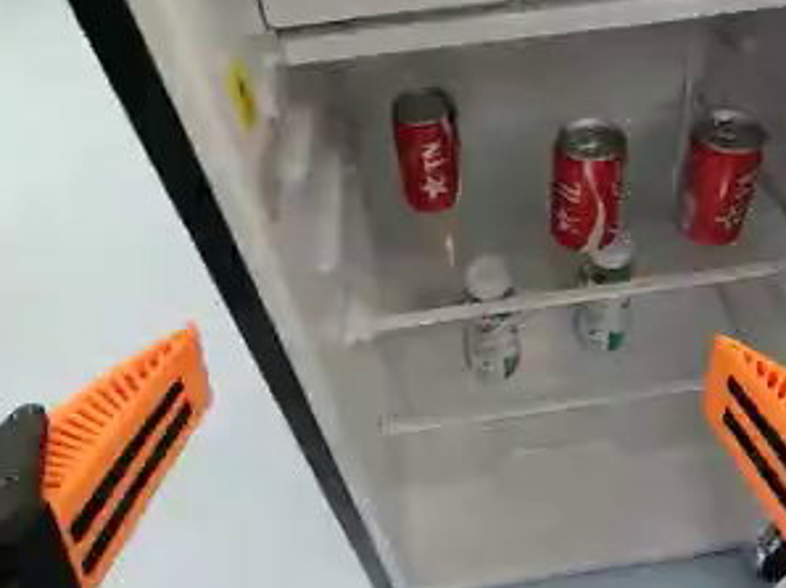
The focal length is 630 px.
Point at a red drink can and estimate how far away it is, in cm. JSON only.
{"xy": [724, 148], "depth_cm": 47.8}
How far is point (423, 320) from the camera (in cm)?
50.5
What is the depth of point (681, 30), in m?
0.664
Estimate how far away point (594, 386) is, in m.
0.652
